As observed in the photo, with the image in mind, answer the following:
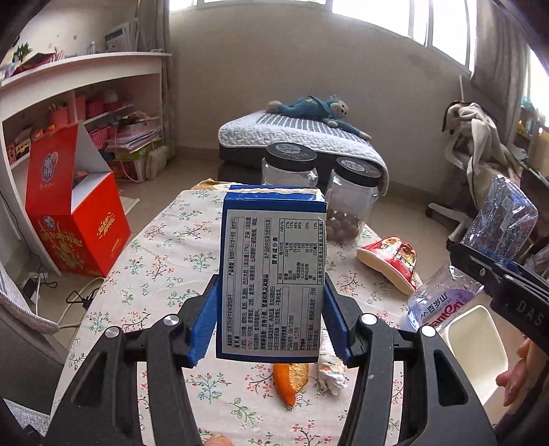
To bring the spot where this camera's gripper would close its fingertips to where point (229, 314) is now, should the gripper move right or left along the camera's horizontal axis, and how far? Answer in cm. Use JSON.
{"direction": "left", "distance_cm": 2.1}

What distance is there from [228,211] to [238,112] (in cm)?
121.0

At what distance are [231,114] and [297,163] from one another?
100.8 centimetres

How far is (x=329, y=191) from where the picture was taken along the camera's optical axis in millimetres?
380

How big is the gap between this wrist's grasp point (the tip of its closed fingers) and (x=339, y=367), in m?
0.181

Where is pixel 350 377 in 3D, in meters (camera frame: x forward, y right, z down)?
(0.218, 0.109, 0.203)

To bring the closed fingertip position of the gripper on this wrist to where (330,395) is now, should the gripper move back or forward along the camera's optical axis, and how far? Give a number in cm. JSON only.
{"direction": "forward", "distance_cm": 6.8}

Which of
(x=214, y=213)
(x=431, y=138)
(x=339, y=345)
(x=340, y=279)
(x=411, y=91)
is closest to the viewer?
(x=339, y=345)

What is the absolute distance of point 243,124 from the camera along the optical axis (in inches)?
26.35

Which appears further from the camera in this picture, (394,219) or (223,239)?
(394,219)

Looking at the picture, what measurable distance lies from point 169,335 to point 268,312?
51mm

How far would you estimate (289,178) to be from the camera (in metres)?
0.348

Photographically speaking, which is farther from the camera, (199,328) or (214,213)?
(214,213)

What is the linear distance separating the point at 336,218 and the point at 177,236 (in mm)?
316

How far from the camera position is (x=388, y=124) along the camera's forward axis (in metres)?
1.010

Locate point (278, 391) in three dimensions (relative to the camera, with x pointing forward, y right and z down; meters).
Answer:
(0.199, 0.010, 0.198)

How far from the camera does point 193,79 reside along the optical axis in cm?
98.3

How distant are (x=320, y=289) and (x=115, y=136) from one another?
1235 millimetres

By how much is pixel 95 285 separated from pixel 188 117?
1.096 m

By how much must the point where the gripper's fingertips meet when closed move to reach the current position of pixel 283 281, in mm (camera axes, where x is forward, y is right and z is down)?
(-26, 7, -7)

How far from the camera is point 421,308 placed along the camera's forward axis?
13.8 centimetres

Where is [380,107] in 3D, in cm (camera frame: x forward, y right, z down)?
(96.1, 63.7, -69.5)

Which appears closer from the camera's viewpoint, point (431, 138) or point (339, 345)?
point (339, 345)

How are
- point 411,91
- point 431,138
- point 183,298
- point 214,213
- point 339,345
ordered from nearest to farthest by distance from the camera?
1. point 339,345
2. point 183,298
3. point 214,213
4. point 411,91
5. point 431,138

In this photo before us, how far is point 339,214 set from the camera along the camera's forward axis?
1.285 ft

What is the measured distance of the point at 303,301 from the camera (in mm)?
102

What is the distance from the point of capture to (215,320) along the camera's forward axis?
0.317 ft
